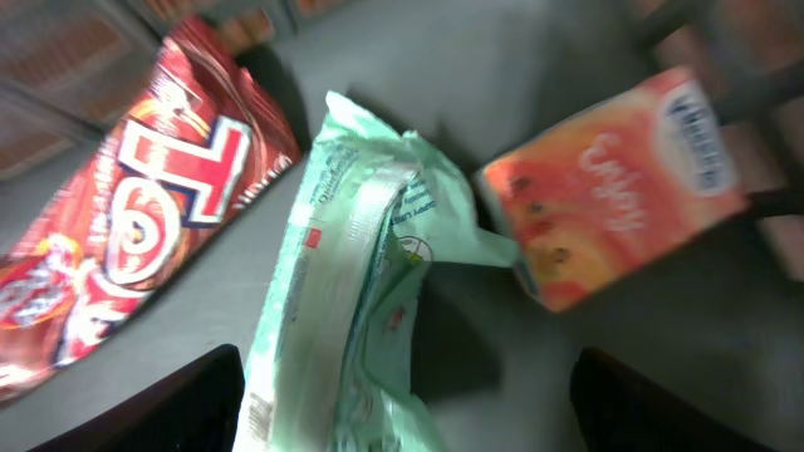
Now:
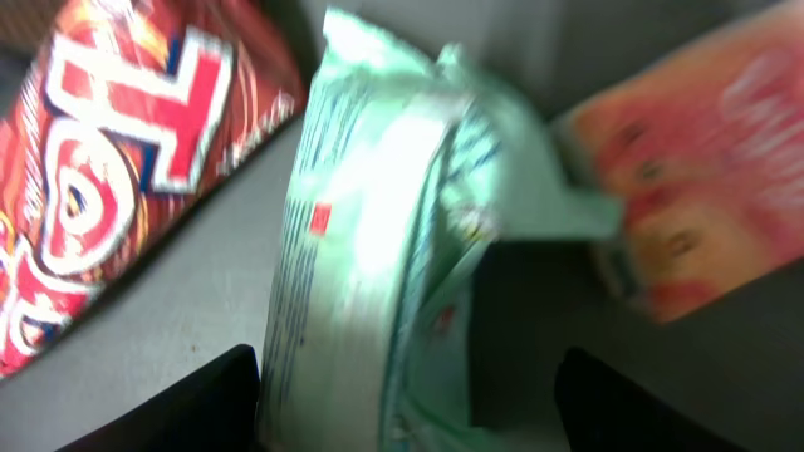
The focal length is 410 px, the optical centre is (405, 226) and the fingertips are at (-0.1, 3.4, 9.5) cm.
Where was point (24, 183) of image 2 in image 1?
[92, 219]
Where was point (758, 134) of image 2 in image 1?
[605, 182]
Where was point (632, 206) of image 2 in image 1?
[525, 231]
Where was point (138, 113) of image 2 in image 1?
[186, 170]
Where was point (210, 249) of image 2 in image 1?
[226, 265]
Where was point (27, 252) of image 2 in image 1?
[94, 268]
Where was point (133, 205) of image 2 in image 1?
[178, 233]
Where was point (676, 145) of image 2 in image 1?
[553, 190]
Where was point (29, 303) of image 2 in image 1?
[95, 306]
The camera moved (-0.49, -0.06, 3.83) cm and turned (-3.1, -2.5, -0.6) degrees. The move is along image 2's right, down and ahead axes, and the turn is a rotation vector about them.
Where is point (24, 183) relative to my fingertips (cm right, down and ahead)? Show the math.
Same point in image 1: (92, 219)
Lens distortion: small
Corrected for the turn = (92, 219) rotated by (3.1, 2.5, 0.6) degrees = (119, 194)
Disparity in x = 119 - 24 = 95 px
Pixels from centre = 119 - 405 = -286 px
Depth = (focal length × move right - pixels from centre × move ahead) / disparity = (410 × (-0.49) - (-286) × 3.83) / 95 = (-200.9 - (-1095.38)) / 95 = 894.48 / 95 = 9.4 cm
Right of the camera = (x - centre x) × depth / focal length = (24 - 405) × 9.4 / 410 = -8.7 cm
Down from the camera = (y - centre y) × depth / focal length = (183 - 226) × 9.4 / 410 = -1.0 cm
Offset = (right, down, depth) - fingertips = (-8.7, -1.0, 9.4) - (-0.1, 3.4, 9.5) = (-8.6, -4.4, -0.1) cm
Between the fingers? no
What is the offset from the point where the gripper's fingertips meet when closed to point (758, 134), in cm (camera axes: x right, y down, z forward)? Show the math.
Same point in image 1: (605, 182)
Lens distortion: small
Corrected for the turn = (605, 182) rotated by (3.1, 2.5, 0.6) degrees = (630, 160)
Disparity in x = 630 - 758 = -128 px
Pixels from centre = 630 - 405 = 225 px
Depth = (focal length × move right - pixels from centre × move ahead) / disparity = (410 × (-0.49) - 225 × 3.83) / (-128) = (-200.9 - 861.75) / (-128) = -1062.65 / (-128) = 8.3 cm
Right of the camera = (x - centre x) × depth / focal length = (758 - 405) × 8.3 / 410 = 7.1 cm
Down from the camera = (y - centre y) × depth / focal length = (134 - 226) × 8.3 / 410 = -1.9 cm
Offset = (right, down, depth) - fingertips = (7.1, -1.9, 8.3) - (-0.1, 3.4, 9.5) = (7.2, -5.3, -1.2) cm
Between the fingers? no
